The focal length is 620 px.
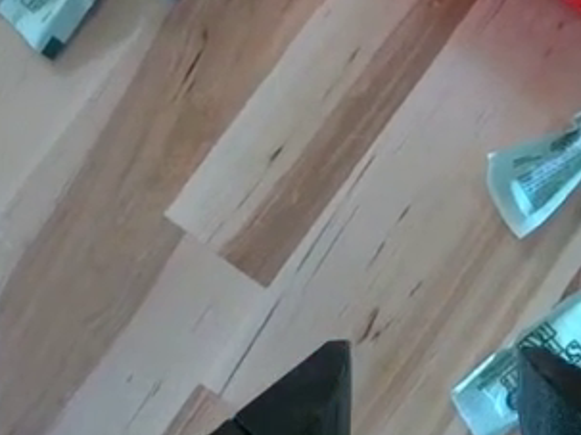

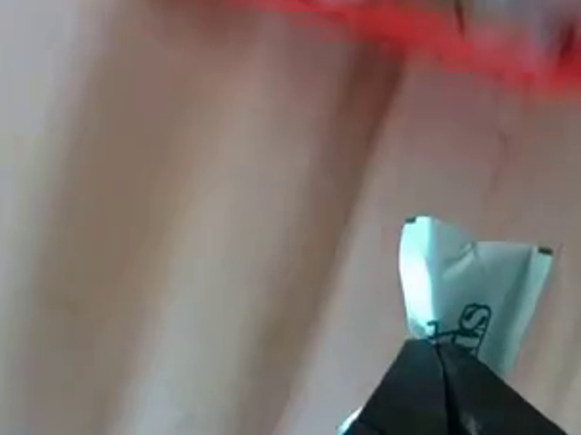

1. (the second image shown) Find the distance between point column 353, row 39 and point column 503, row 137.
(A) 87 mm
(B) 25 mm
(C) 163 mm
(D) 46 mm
(D) 46 mm
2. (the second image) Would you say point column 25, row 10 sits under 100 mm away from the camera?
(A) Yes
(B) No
(B) No
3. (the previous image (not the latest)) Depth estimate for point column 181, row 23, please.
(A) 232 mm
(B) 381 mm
(A) 232 mm
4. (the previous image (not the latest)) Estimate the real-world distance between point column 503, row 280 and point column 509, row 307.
10 mm
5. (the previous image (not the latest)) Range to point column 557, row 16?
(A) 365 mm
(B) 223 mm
(B) 223 mm
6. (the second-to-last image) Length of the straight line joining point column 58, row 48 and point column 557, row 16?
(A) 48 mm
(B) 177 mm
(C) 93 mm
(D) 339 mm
(B) 177 mm
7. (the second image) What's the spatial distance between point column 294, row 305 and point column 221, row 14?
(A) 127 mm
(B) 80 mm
(B) 80 mm
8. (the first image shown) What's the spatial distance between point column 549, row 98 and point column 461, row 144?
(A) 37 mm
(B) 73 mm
(A) 37 mm
